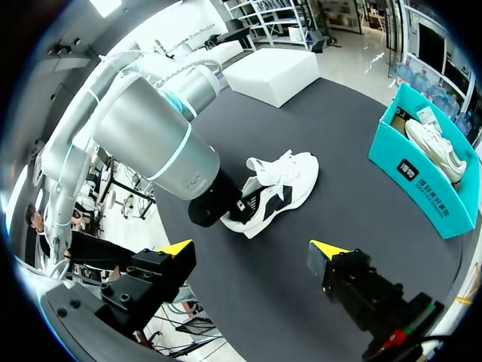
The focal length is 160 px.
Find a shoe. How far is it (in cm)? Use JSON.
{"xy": [282, 185], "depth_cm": 35.6}
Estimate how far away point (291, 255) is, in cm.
36.3
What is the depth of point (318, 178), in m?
0.416
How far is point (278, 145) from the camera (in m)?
0.511
